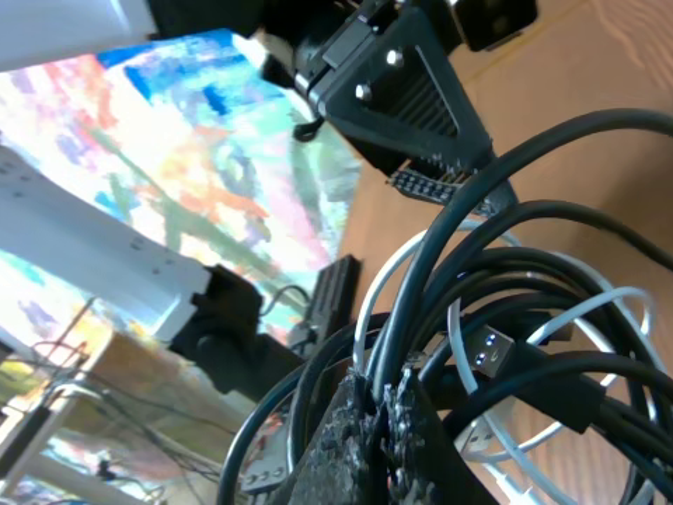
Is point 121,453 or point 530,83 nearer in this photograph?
point 530,83

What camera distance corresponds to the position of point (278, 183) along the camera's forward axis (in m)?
1.043

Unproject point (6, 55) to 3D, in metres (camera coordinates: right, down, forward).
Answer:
(-0.197, -0.118, 0.286)

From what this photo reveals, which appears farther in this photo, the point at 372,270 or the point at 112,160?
the point at 112,160

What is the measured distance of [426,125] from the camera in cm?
19.5

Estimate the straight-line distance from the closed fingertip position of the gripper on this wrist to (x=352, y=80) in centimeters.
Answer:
15.9

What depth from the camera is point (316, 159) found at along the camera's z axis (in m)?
0.983

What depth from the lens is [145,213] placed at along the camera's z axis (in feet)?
3.891

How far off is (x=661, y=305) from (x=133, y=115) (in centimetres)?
102.3

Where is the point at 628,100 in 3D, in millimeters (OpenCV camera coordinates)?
(289, -151, 425)

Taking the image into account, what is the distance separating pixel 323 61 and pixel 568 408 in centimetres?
18.4

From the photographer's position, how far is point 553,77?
0.567 metres

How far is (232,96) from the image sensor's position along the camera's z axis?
930mm

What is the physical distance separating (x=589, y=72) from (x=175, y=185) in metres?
0.905

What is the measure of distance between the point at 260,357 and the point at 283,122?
0.622 m

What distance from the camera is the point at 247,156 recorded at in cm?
101.6

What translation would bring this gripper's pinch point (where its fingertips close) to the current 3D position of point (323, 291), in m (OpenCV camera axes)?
(-0.023, 0.015, 0.499)

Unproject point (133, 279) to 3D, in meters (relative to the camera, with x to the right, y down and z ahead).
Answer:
(-0.161, 0.022, 0.377)

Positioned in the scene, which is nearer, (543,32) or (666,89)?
(666,89)

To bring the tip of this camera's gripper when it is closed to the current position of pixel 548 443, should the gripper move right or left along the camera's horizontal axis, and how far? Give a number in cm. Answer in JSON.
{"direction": "right", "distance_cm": 12.4}

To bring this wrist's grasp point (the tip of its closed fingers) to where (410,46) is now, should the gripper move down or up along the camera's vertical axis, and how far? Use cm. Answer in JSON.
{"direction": "up", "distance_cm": 12.6}

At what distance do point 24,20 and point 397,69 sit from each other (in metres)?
0.225

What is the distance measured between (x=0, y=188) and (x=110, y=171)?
84.7 cm

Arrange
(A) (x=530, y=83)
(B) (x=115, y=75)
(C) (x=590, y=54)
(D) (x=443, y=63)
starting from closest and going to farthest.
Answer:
1. (D) (x=443, y=63)
2. (C) (x=590, y=54)
3. (A) (x=530, y=83)
4. (B) (x=115, y=75)

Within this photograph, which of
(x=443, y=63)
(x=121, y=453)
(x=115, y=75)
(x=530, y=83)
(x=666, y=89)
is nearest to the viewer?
(x=443, y=63)

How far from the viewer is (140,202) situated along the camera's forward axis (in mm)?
1164

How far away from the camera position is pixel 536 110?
0.544 m
